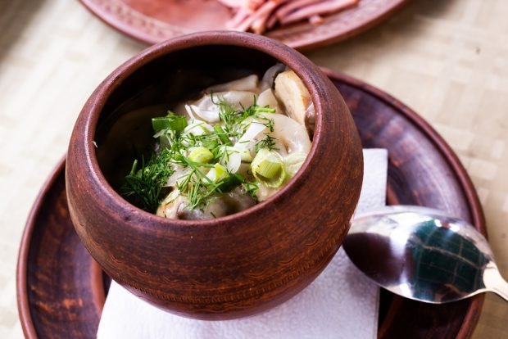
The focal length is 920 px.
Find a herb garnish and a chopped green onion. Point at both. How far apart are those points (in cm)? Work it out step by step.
Herb garnish: pixel (202, 146), depth ≈ 38.7 cm
Chopped green onion: pixel (269, 168), depth ≈ 37.3 cm
Gap in the image plane ≈ 2.9 cm
Depth gap = 38.7 − 37.3 = 1.4 cm
Total distance = √(gap in the image plane² + depth gap²) = √(2.9² + 1.4²) = 3.2 cm
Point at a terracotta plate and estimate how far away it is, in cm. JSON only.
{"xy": [410, 180], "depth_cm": 45.8}
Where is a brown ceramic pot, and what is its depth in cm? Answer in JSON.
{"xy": [223, 243], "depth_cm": 35.0}
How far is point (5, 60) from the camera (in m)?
0.584
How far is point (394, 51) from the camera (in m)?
0.561
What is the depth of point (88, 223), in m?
0.372
